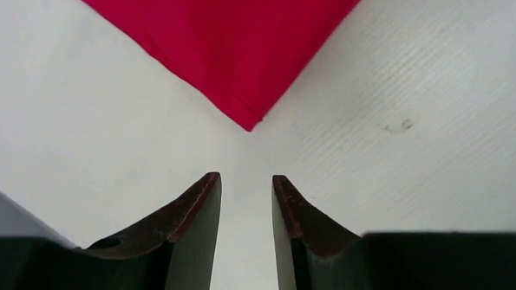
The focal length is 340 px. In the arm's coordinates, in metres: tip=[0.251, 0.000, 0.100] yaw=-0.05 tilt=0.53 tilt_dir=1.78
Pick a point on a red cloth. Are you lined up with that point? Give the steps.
Red cloth: at (233, 8)
Spot straight below the gripper: (270, 119)
Error right in the picture ~ -0.023 m
Error up in the picture ~ 0.071 m
Picture right, in the arm's axes = (cos(yaw), sin(yaw)) = (cos(-0.05), sin(-0.05)) = (0.999, -0.050)
Picture up, in the arm's axes = (-sin(yaw), cos(yaw)) = (0.050, 0.999)
Move = error right * picture right + error up * picture up = -0.023 * (0.999, -0.050) + 0.071 * (0.050, 0.999) = (-0.019, 0.072) m
Goal = tip + move = (0.251, 0.000) + (-0.019, 0.072) = (0.232, 0.072) m
Distance to move = sqrt((-0.019)**2 + 0.072**2) = 0.074 m
Lined up (within 0.02 m)? 0.074 >= 0.02, so no
